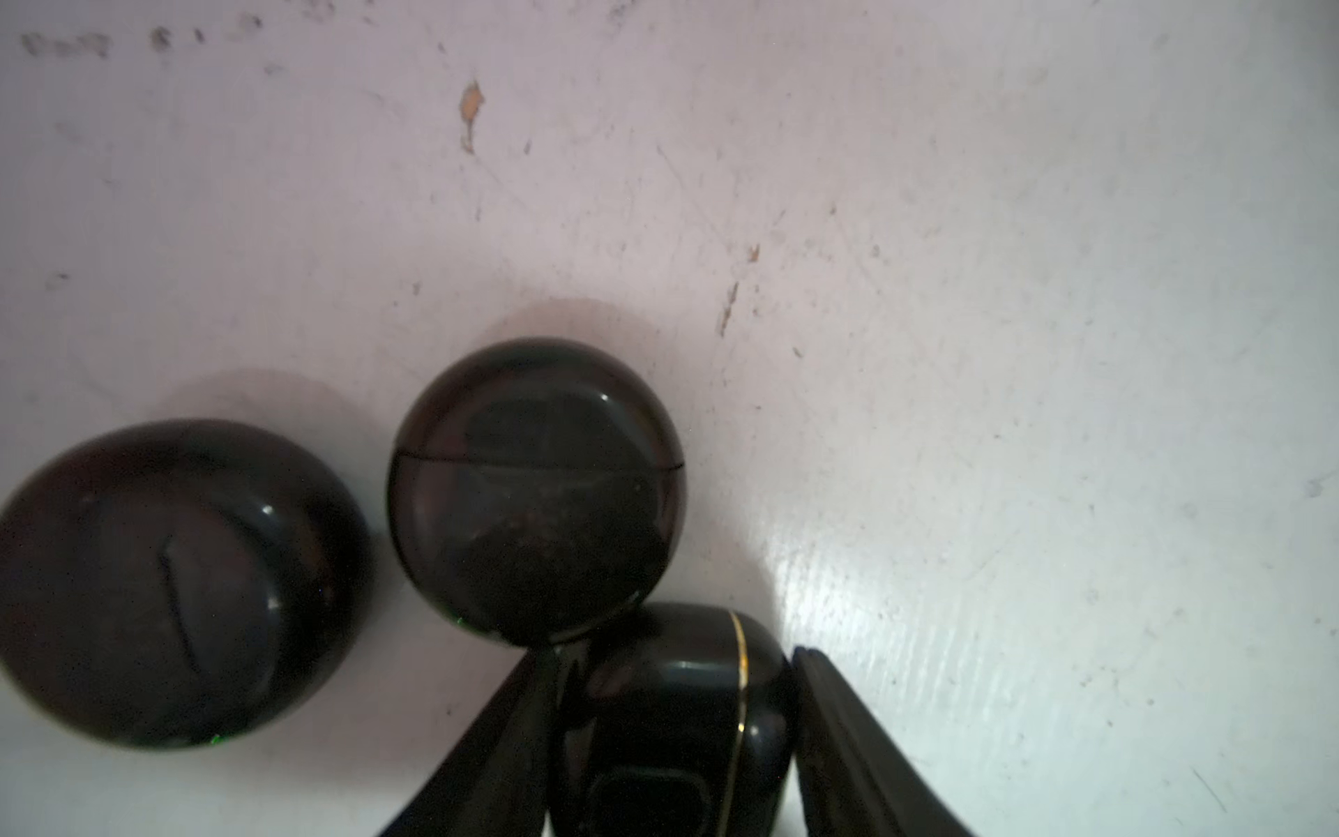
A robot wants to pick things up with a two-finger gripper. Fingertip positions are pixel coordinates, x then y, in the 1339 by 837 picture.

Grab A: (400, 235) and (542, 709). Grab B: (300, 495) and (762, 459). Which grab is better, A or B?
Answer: A

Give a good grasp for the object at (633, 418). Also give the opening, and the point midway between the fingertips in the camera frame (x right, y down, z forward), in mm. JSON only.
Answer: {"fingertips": [[432, 247], [640, 668]], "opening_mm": 83, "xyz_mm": [-23, 11, 86]}

